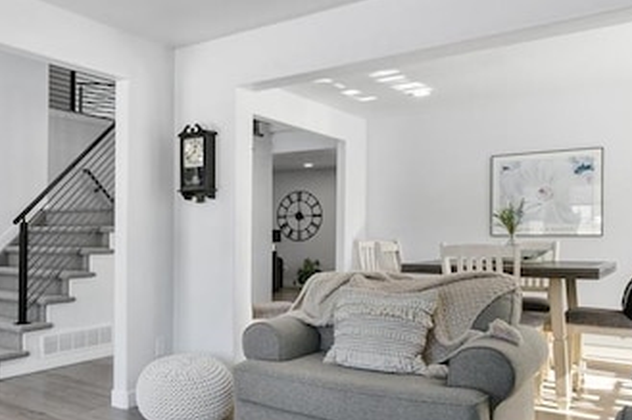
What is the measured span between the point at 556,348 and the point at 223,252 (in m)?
2.21

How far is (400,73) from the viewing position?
5.40 meters

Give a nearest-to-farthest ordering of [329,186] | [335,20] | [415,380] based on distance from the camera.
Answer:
[415,380]
[335,20]
[329,186]

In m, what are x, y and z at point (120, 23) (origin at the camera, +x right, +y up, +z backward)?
(-1.21, 1.15, -3.78)

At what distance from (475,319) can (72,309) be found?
3426 millimetres

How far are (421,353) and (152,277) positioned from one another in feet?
6.34

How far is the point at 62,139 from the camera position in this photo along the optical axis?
6657 millimetres

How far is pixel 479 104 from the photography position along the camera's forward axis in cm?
653

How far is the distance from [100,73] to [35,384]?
2.28 m

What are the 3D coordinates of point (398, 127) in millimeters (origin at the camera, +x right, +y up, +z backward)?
(820, 857, -6945)

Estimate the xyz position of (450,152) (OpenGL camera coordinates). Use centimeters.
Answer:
(129, 56, -667)

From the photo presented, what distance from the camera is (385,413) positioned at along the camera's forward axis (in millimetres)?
2604

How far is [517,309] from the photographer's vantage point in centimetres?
334

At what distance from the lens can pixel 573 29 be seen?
325cm

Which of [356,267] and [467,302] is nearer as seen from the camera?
[467,302]

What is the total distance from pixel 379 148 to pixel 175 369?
4.16m

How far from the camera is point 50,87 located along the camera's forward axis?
21.5 ft

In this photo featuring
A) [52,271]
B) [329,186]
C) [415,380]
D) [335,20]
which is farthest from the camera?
[329,186]

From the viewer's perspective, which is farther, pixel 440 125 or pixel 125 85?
pixel 440 125

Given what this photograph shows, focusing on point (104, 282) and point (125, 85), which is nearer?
point (125, 85)

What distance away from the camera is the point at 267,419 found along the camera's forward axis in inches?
115

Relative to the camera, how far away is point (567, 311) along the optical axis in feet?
15.3

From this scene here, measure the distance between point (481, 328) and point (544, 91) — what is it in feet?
11.9
